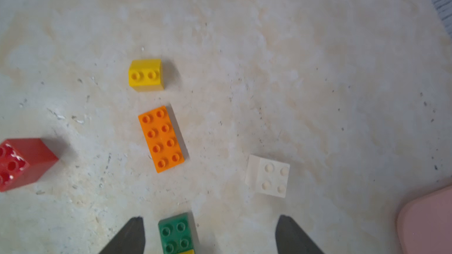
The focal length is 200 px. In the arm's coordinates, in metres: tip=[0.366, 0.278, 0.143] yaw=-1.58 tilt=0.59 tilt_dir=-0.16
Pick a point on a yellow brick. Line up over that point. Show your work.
Yellow brick: at (146, 71)
Where the gripper would land: (201, 169)
Gap right in the picture ≈ -0.060 m
Gap up in the picture ≈ 0.096 m
Picture right, in the arm's axes = (cos(yaw), sin(yaw)) = (cos(-1.58), sin(-1.58)) = (-0.009, -1.000)
Picture up, in the arm's axes = (-sin(yaw), cos(yaw)) = (1.000, -0.009)
Move = gap right · picture right + gap up · picture up = -0.060 · (-0.009, -1.000) + 0.096 · (1.000, -0.009) = (0.097, 0.059) m
Goal = tip + move = (0.366, 0.278) + (0.097, 0.059) = (0.463, 0.337) m
Distance to move = √(0.097² + 0.059²) = 0.114 m
Lined up to begin with (within 0.02 m)? 0.114 ≥ 0.02, so no
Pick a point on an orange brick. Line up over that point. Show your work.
Orange brick: at (156, 124)
Where the gripper would land: (201, 169)
Gap right in the picture ≈ -0.050 m
Gap up in the picture ≈ 0.047 m
Picture right, in the arm's axes = (cos(yaw), sin(yaw)) = (cos(-1.58), sin(-1.58)) = (-0.009, -1.000)
Picture up, in the arm's axes = (-sin(yaw), cos(yaw)) = (1.000, -0.009)
Move = gap right · picture right + gap up · picture up = -0.050 · (-0.009, -1.000) + 0.047 · (1.000, -0.009) = (0.047, 0.050) m
Goal = tip + move = (0.366, 0.278) + (0.047, 0.050) = (0.413, 0.328) m
Distance to move = √(0.047² + 0.050²) = 0.069 m
Lined up to begin with (within 0.02 m)? 0.069 ≥ 0.02, so no
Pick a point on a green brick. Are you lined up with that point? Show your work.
Green brick: at (173, 227)
Where the gripper would land: (201, 169)
Gap right in the picture ≈ -0.029 m
Gap up in the picture ≈ -0.053 m
Picture right, in the arm's axes = (cos(yaw), sin(yaw)) = (cos(-1.58), sin(-1.58)) = (-0.009, -1.000)
Picture up, in the arm's axes = (-sin(yaw), cos(yaw)) = (1.000, -0.009)
Move = gap right · picture right + gap up · picture up = -0.029 · (-0.009, -1.000) + (-0.053) · (1.000, -0.009) = (-0.053, 0.029) m
Goal = tip + move = (0.366, 0.278) + (-0.053, 0.029) = (0.313, 0.307) m
Distance to move = √((-0.053)² + 0.029²) = 0.060 m
Lined up (within 0.02 m)? 0.060 ≥ 0.02, so no
